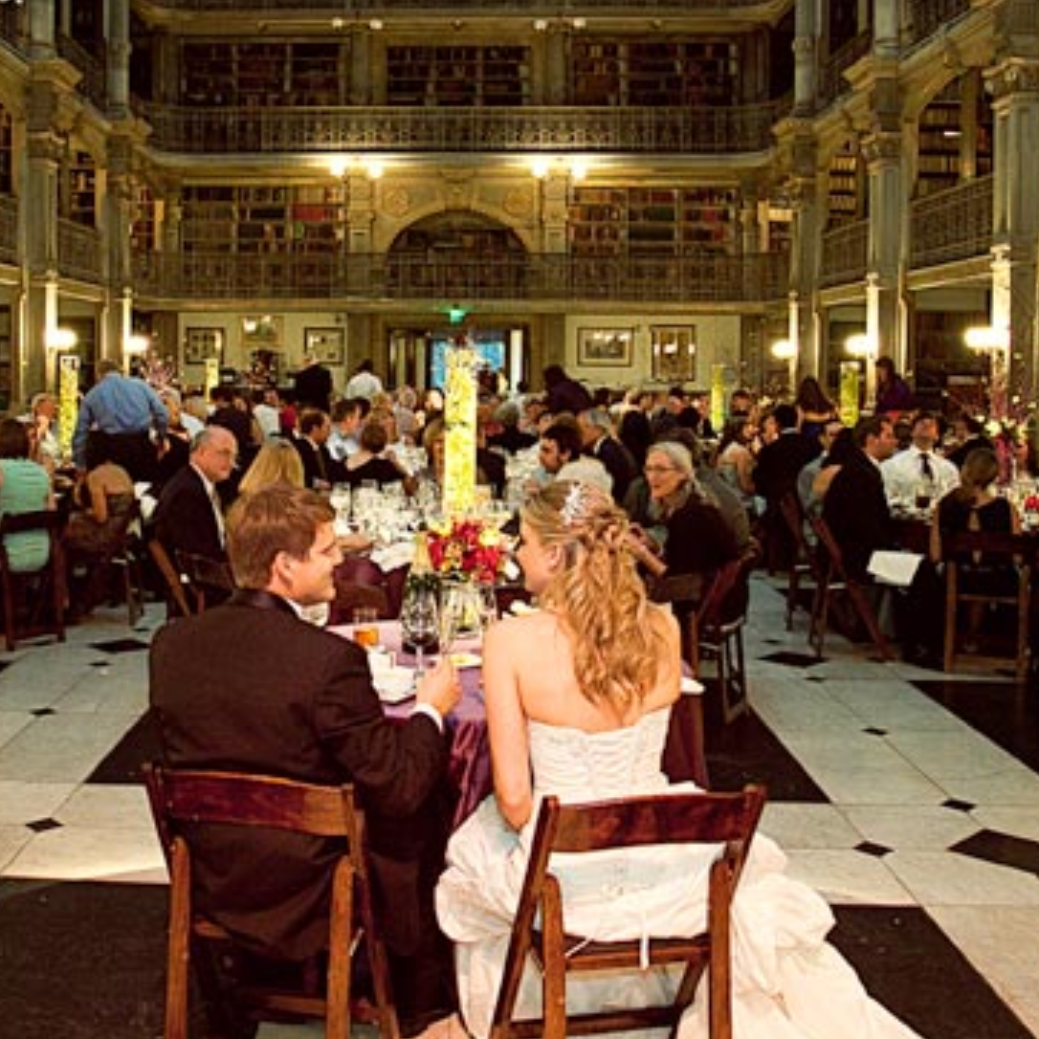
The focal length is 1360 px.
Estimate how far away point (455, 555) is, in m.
4.113
